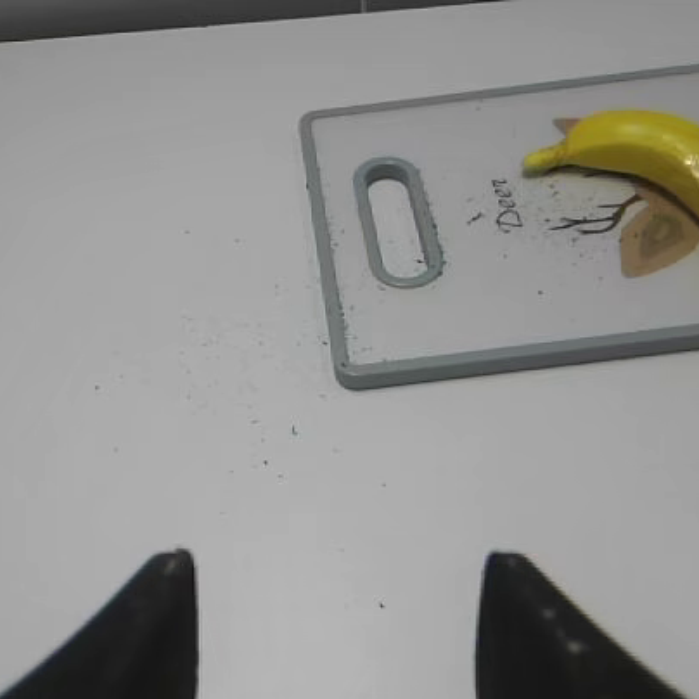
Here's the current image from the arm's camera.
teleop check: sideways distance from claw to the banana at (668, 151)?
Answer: Right by 7 in.
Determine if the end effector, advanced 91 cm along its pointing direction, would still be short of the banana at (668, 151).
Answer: Nope.
